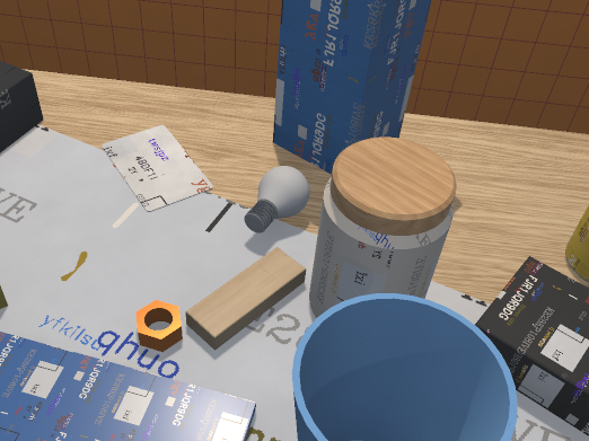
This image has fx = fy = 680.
Query: Find the distance between the nut seen at [159, 315] and the camera.
Result: I'd say 0.408 meters.
Query: Is the cup seen at [395, 416] located more distant from the camera compared to the point at [509, 303]?
Result: no
Query: Tell me how far into the scene the point at [360, 326] sits, measured from the camera.
Result: Roughly 0.304 meters from the viewpoint.
Query: How much distance separates the camera from the point at [282, 131]?
Result: It's 0.528 meters away.
Query: Figure out the depth difference between the point at [42, 116] and the closer point at [384, 32]
Result: The gap is 0.101 meters.
